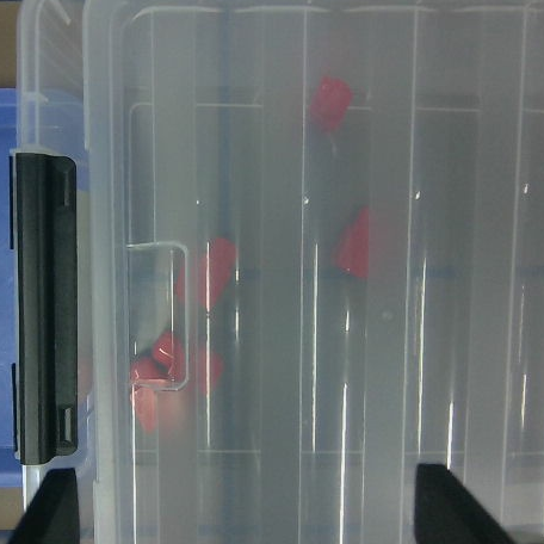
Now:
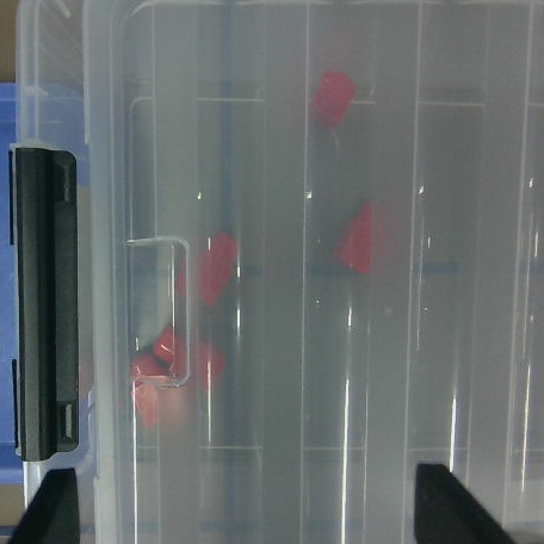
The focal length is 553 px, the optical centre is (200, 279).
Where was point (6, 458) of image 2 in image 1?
[5, 462]
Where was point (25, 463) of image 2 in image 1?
[24, 467]
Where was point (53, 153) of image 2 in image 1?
[53, 158]
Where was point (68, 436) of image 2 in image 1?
[67, 439]
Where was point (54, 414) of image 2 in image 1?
[53, 418]
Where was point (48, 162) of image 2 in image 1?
[48, 168]
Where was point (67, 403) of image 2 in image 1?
[66, 407]
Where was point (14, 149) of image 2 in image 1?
[15, 154]
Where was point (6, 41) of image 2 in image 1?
[6, 47]
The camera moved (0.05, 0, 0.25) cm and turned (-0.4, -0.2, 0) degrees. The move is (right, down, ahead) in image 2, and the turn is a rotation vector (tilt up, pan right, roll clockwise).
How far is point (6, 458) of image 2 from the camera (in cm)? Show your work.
Match in image 1: (5, 462)
Lens distortion: small
With the camera's turn undone = (5, 462) rotated by (0.4, 0.2, 0) degrees = (8, 458)
Disparity in x = 8 - 6 = 2 px, too small to triangulate
Depth by eye ≈ 48.9 cm
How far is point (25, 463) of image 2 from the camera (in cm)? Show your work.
Match in image 1: (24, 467)
Lens distortion: small
With the camera's turn undone = (24, 467) rotated by (0.4, 0.2, 0) degrees = (27, 462)
Disparity in x = 27 - 25 = 2 px, too small to triangulate
Depth by eye ≈ 32.0 cm
